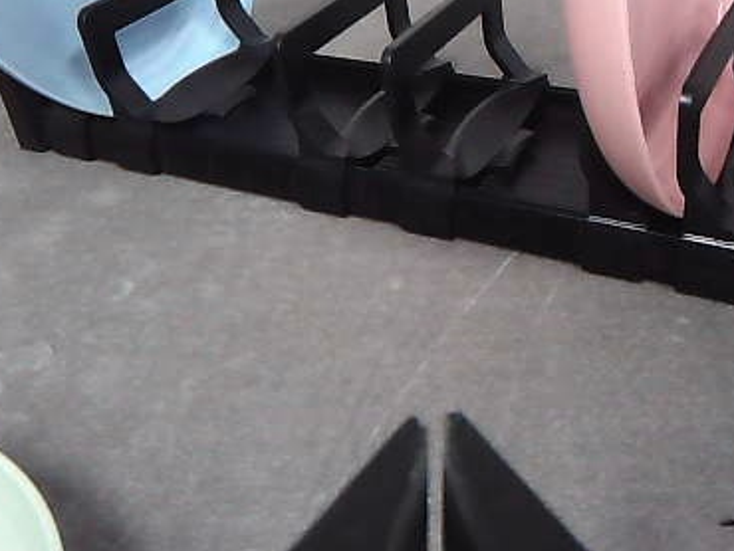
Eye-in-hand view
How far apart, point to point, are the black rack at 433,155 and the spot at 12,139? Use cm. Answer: Straight line: 25.3 centimetres.
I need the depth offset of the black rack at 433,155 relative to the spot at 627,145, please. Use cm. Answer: 9.0 centimetres, approximately.
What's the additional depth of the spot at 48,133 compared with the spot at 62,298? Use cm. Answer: Something like 10.3 centimetres.
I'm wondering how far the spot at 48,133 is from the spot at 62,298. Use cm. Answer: approx 13.9 centimetres
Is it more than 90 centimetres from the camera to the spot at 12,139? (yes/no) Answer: no
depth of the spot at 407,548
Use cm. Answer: Looks like 9.3 centimetres.
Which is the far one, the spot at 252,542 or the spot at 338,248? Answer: Probably the spot at 338,248.
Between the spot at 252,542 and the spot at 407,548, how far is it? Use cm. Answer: I'd say 18.0 centimetres.
